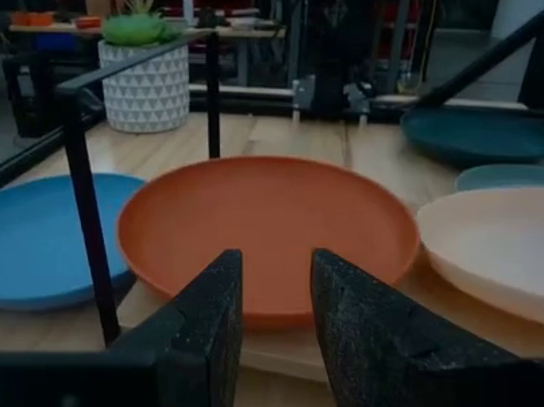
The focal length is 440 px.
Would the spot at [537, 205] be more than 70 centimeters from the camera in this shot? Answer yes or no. no
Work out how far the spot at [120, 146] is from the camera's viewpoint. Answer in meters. Its depth is about 0.587 meters.
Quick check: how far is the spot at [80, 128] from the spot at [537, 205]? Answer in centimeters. Around 35.9 centimeters, point to point.
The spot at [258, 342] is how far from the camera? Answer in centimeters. 24.2 centimeters, roughly.
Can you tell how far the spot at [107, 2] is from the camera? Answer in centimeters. Depth: 314.7 centimeters.
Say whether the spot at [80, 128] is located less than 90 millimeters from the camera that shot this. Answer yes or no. no
